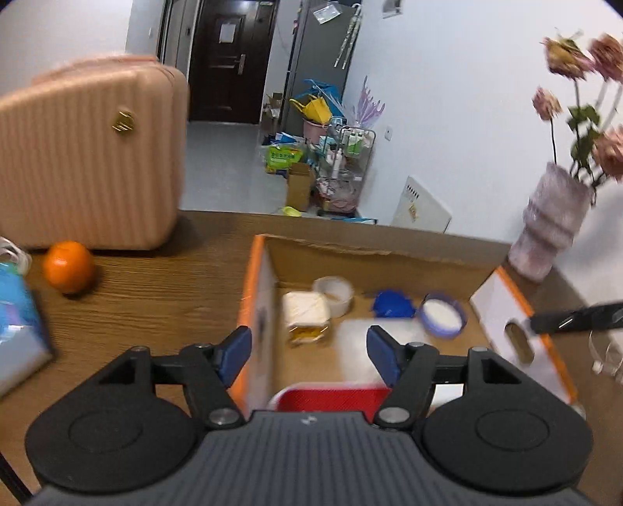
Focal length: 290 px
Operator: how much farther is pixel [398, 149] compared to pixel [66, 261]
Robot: 130.3 centimetres
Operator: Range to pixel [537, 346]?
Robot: 25.4 centimetres
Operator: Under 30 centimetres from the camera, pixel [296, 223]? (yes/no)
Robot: no
